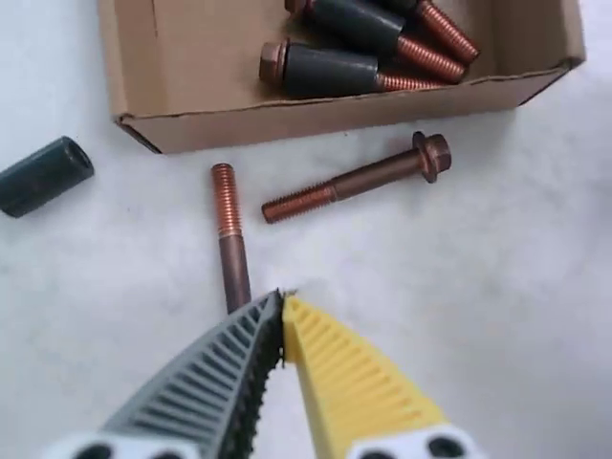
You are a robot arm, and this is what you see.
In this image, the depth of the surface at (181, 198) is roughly 173 mm.
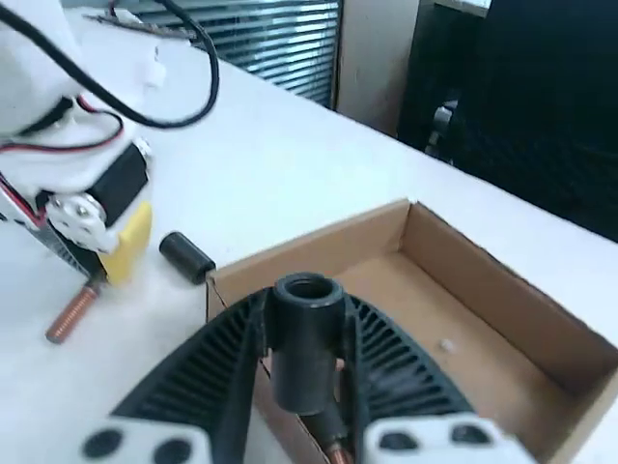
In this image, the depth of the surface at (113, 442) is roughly 73 mm.
